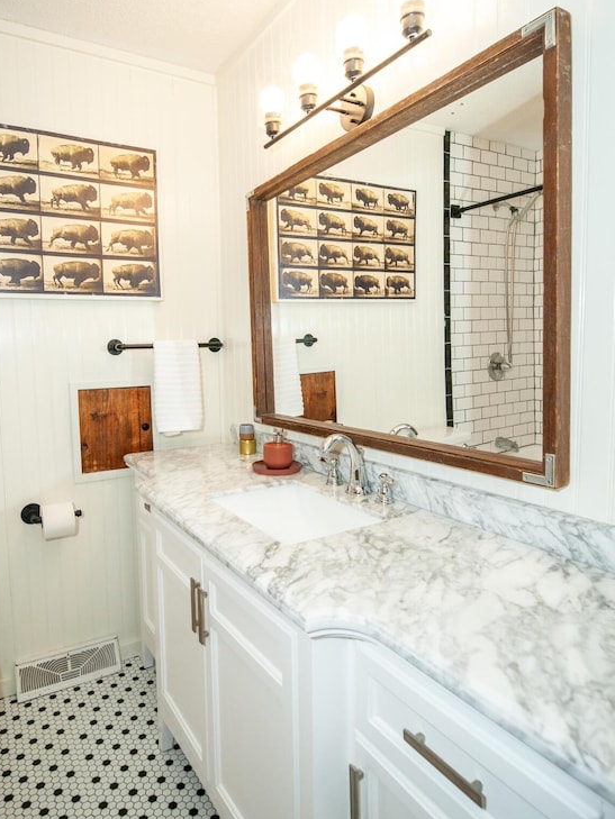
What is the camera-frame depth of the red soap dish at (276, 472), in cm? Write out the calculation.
Edge pixels: (251, 467), (301, 468)
Actual size parallel to the image plane: about 17.4 cm
Size in the image = sqrt((301 - 251)^2 + (468 - 467)^2) = 50 px
Focal length: about 490 px
Distance = focal length * actual size / size in the image = 490 * 17.4 / 50 = 170.5 cm
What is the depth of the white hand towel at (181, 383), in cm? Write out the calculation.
Edge pixels: (178, 340), (178, 435)
Actual size parallel to the image plane: about 40.0 cm
Size in the image = 435 - 340 = 95 px
Distance = focal length * actual size / size in the image = 490 * 40.0 / 95 = 206.3 cm
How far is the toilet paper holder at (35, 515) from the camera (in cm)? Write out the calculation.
Edge pixels: (20, 514), (83, 514)
Actual size parallel to the image plane: about 24.6 cm
Size in the image = 83 - 20 = 63 px
Distance = focal length * actual size / size in the image = 490 * 24.6 / 63 = 191.3 cm
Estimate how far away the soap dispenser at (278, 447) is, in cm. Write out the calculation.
Edge pixels: (278, 430), (278, 470)
Actual size parallel to the image plane: about 13.8 cm
Size in the image = 470 - 430 = 40 px
Distance = focal length * actual size / size in the image = 490 * 13.8 / 40 = 169.1 cm
